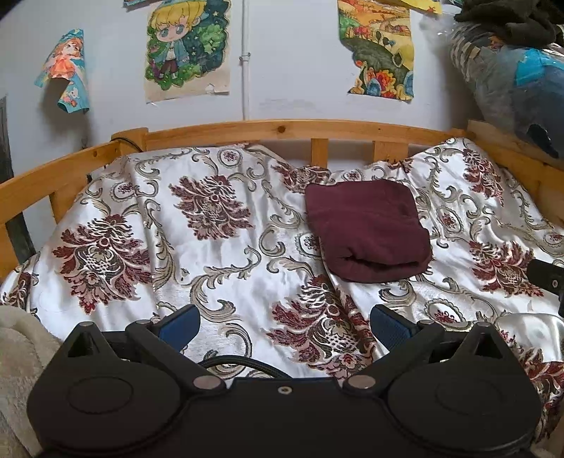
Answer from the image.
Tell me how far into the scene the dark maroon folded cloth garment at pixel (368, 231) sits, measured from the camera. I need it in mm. 379 millimeters
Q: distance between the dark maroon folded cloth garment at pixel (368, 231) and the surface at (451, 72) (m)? 0.799 meters
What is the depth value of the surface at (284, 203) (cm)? 57.5 centimeters
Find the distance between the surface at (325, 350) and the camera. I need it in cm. 26.8 centimeters
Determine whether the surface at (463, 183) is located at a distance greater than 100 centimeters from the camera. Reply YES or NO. NO
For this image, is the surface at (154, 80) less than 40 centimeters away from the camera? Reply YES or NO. NO
